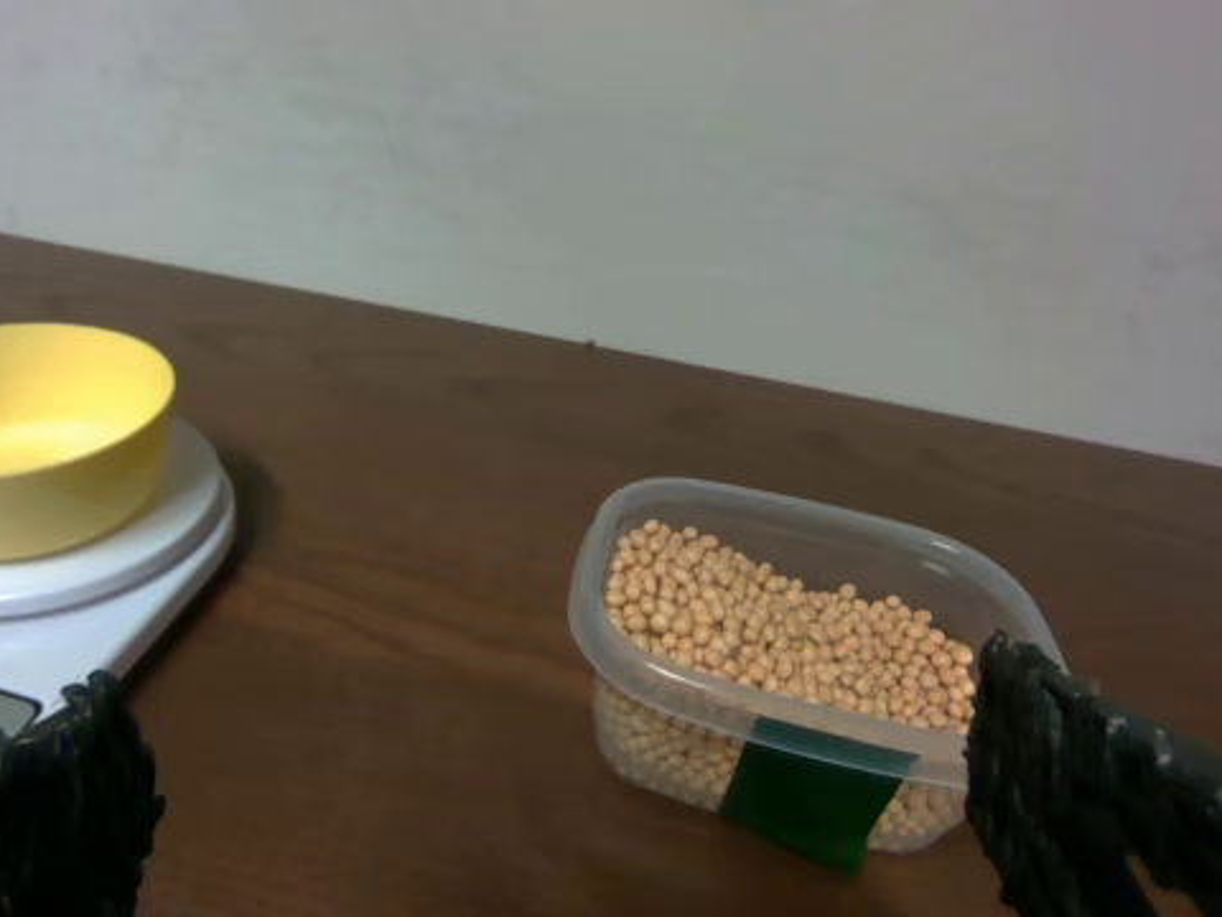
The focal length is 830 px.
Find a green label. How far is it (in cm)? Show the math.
Location: (805, 801)
Endpoints: (744, 754), (879, 814)
Size in the image = √((879 - 744)² + (814 - 754)²) = 148 px
Actual size ≈ 4.6 cm
Depth = focal length · actual size / size in the image = 830 · 4.6 / 148 = 25.8 cm
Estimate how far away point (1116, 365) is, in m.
0.542
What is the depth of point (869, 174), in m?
0.517
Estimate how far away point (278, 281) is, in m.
0.640
